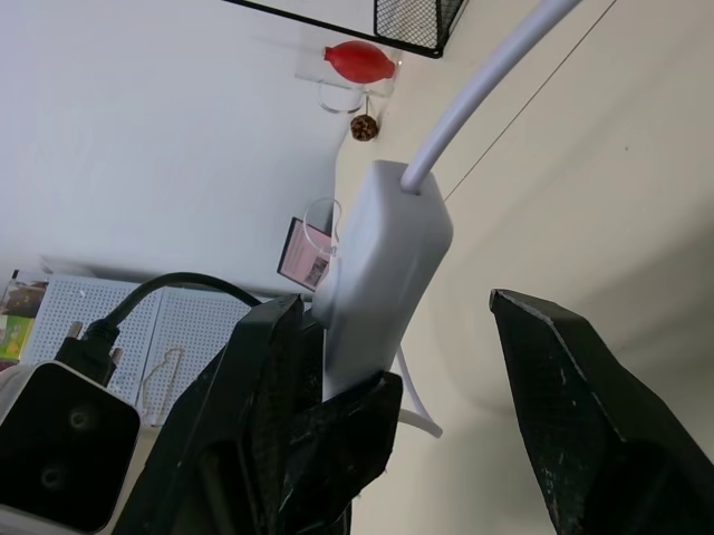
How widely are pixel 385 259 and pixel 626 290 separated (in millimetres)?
136

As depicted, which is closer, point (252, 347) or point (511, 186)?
point (252, 347)

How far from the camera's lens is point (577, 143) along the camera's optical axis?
0.690 feet

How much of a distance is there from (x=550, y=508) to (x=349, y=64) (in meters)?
0.560

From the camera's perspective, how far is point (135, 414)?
154mm

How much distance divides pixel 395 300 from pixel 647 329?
12.4cm

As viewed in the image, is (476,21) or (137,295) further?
(476,21)

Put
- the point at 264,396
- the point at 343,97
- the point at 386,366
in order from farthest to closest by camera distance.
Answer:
the point at 343,97
the point at 386,366
the point at 264,396

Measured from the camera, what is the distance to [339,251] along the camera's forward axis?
97 millimetres

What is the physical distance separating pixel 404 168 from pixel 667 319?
0.406 feet

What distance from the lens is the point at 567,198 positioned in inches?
8.32

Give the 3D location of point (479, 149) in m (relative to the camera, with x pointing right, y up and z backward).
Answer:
(0.090, 0.083, -0.311)

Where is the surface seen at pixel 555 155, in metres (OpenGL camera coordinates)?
(0.105, 0.058, -0.227)

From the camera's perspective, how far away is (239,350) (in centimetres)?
7.3

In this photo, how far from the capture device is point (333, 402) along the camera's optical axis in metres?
0.098

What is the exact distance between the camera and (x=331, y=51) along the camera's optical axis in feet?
1.763

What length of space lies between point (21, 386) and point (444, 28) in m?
0.432

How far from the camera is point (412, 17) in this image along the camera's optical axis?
1.386ft

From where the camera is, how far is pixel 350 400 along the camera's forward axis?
0.315 feet

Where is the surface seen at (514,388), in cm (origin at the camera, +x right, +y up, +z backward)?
(3.5, -2.6, -9.6)

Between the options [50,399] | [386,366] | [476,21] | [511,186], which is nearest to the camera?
[386,366]

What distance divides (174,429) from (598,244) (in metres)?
0.183

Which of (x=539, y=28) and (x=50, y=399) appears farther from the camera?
(x=50, y=399)
